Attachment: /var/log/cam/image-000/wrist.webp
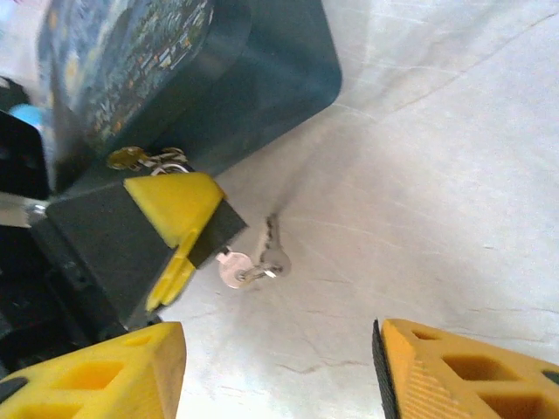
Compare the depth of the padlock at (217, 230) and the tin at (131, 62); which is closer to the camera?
The tin.
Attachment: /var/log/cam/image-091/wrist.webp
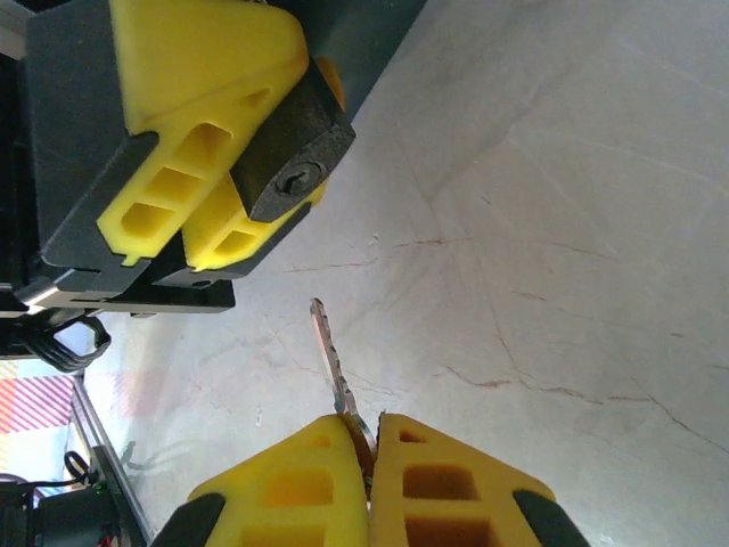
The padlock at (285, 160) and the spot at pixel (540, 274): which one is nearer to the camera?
The padlock at (285, 160).
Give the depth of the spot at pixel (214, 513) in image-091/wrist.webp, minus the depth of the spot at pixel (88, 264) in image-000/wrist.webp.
-3.0 in.
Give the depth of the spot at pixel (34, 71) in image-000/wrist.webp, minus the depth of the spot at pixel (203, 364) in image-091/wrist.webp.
5.1 in.
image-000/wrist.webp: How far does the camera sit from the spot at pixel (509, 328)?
5.0 in.
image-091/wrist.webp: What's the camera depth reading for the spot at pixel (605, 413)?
4.7 in.
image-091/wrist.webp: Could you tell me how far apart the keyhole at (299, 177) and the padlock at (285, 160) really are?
0.3 in.
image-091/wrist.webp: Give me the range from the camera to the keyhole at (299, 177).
4.0 in.
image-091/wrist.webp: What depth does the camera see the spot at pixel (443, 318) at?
6.4 in.
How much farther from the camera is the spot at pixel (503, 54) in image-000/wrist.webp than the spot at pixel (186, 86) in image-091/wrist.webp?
1.9 in.
